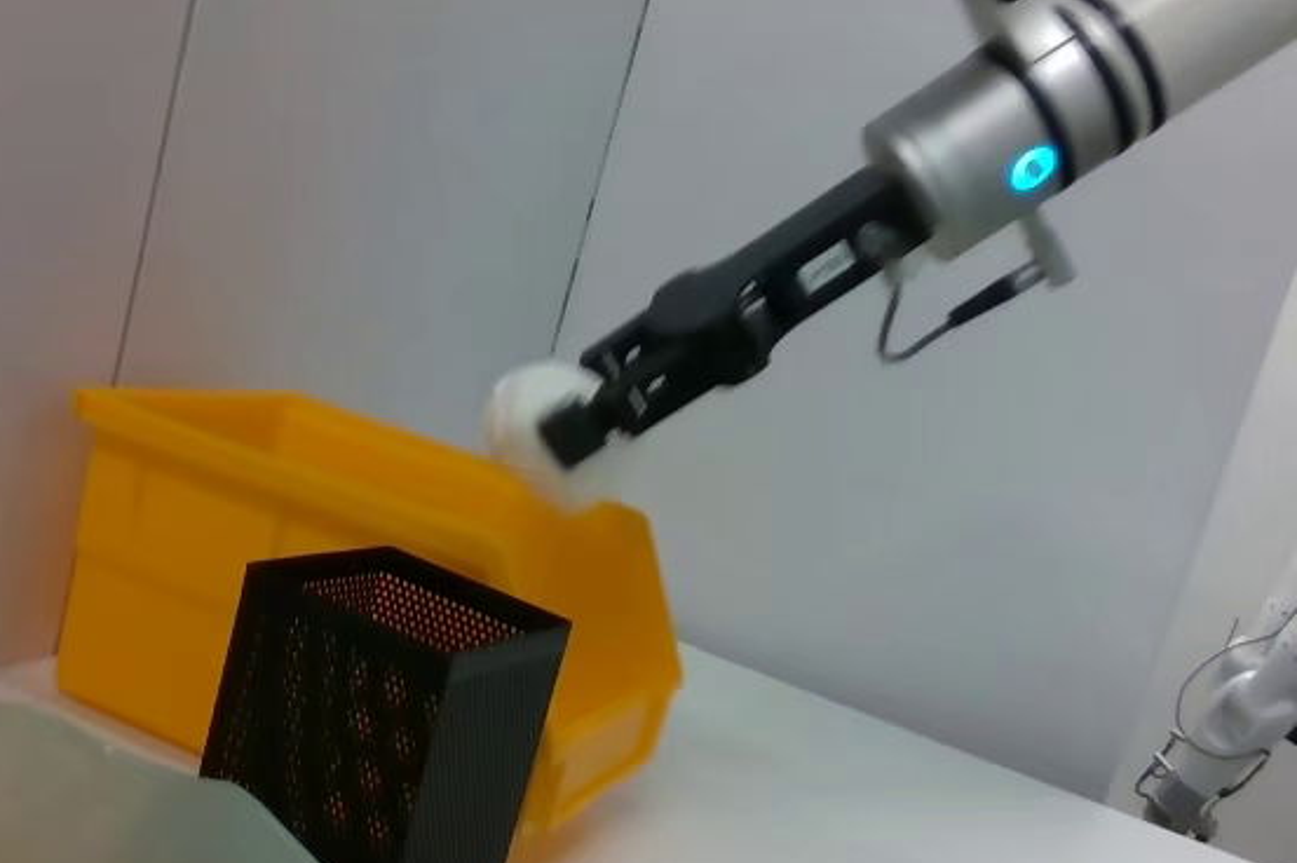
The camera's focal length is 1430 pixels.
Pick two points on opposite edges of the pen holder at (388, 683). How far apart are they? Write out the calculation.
Actual span ≈ 9.8 cm
Edges: (209, 732), (517, 817)
Span in pixels = sqrt((517 - 209)^2 + (817 - 732)^2) = 320 px
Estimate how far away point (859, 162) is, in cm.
86.1
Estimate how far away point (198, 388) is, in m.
0.621
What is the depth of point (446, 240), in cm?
77.1
